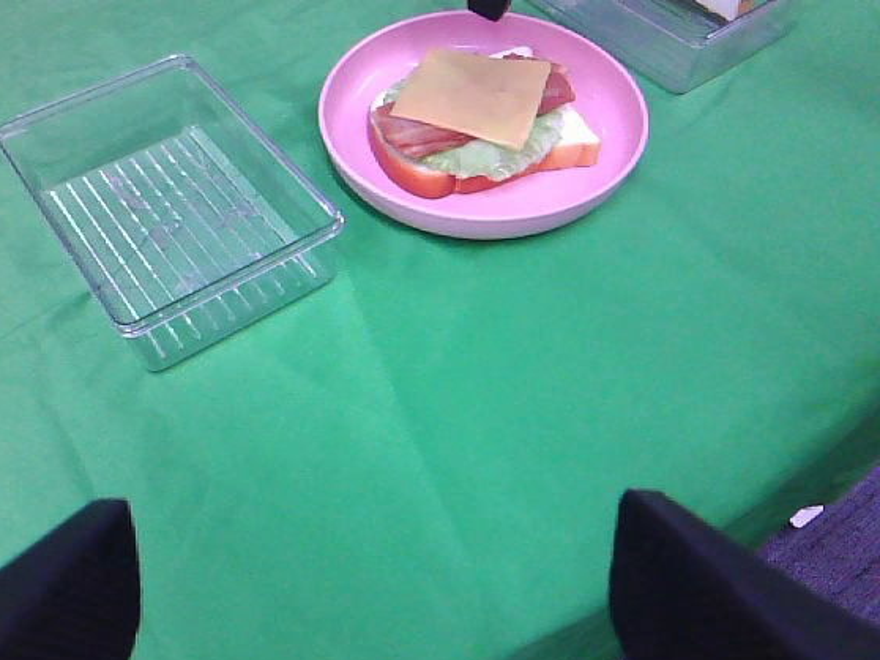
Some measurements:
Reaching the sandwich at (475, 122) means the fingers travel 7.1 cm right, 2.9 cm up and 40.8 cm forward.
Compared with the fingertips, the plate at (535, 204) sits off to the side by 10.8 cm right.
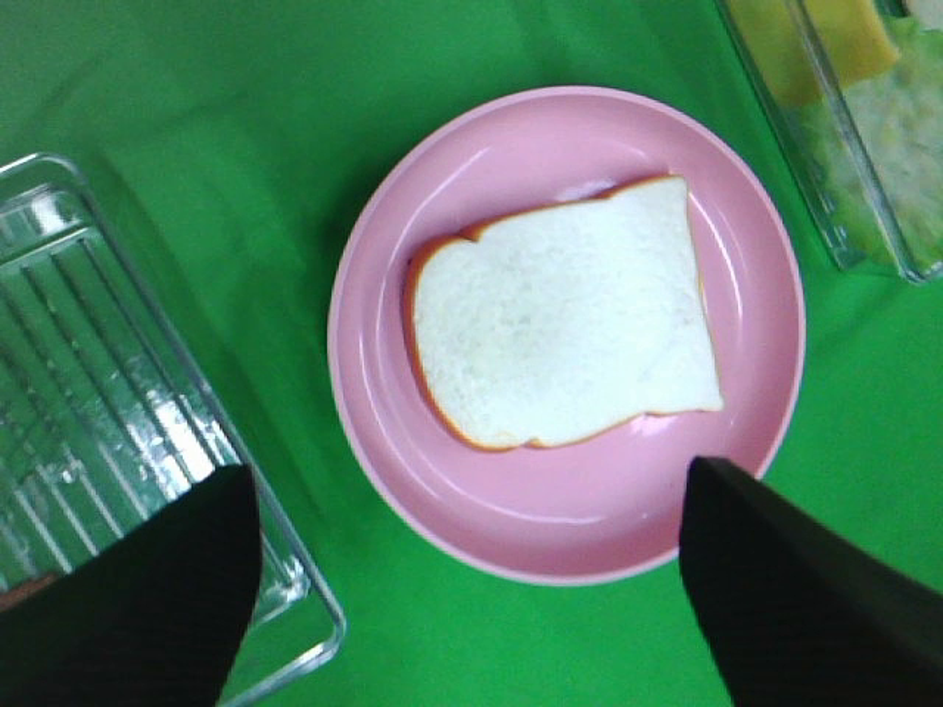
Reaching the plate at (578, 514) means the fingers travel 5.1 cm right, 12.4 cm down and 17.1 cm forward.
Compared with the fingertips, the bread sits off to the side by 3.8 cm right.
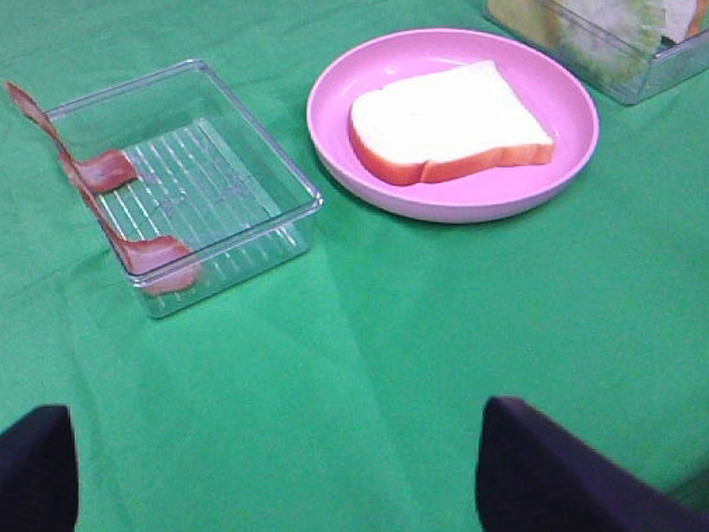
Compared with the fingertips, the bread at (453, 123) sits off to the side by 13.9 cm right.
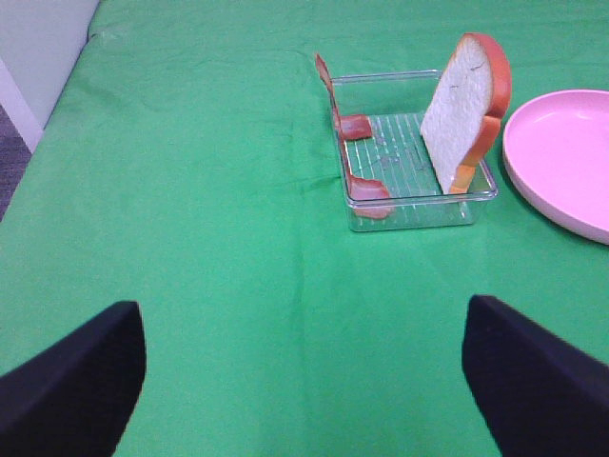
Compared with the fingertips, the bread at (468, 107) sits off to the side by 15.4 cm right.
